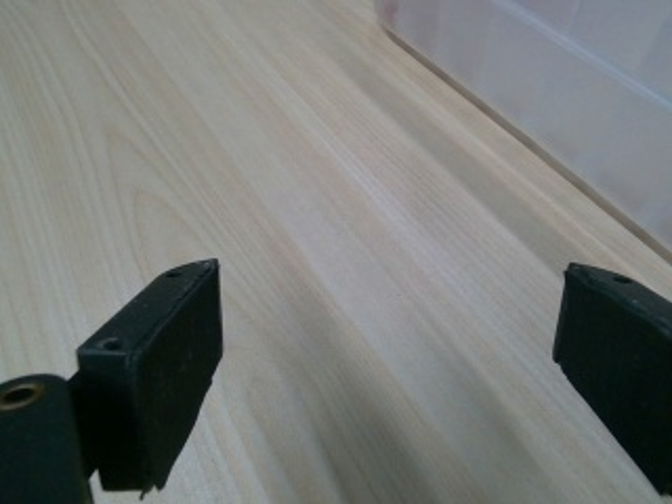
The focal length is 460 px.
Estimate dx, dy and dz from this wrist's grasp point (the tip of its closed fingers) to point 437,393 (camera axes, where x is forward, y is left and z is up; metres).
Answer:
(0.017, -0.018, -0.034)

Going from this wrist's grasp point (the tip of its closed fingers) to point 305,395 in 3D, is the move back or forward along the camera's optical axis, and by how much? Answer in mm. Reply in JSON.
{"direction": "forward", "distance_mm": 21}

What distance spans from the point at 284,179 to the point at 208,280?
3.75 inches

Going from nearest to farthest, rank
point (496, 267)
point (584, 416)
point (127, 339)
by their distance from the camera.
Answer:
point (127, 339) → point (584, 416) → point (496, 267)

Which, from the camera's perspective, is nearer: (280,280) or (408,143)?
(280,280)

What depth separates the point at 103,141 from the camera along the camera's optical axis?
0.201m

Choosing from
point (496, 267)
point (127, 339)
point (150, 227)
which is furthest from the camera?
point (150, 227)

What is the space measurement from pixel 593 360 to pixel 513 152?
4.19 inches

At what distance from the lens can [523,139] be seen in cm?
17.1

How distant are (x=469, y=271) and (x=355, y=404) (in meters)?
0.055

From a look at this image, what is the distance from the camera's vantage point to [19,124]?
0.214 m

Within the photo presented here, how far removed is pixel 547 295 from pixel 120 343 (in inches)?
4.78

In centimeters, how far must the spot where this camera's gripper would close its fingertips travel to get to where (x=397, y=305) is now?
3.4

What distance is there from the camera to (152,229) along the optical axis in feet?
0.564

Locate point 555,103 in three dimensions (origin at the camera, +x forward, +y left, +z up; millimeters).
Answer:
(140, -68, 46)

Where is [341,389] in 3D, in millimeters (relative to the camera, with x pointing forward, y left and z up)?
(132, -2, -40)

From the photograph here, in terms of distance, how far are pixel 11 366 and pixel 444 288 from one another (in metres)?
0.143

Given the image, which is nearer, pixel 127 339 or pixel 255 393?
pixel 127 339

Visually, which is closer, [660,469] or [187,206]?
[660,469]

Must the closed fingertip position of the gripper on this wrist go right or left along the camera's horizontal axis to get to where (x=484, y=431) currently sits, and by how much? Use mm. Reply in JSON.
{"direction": "right", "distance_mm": 29}

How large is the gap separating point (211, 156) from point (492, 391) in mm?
137

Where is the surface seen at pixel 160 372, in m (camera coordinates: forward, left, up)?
(0.068, 0.026, -0.018)

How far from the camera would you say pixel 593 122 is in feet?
0.429

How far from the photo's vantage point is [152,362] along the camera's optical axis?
0.216 feet

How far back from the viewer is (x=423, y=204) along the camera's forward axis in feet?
0.533

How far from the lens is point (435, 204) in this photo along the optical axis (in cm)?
16.2

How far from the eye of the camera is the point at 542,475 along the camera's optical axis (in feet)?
0.377
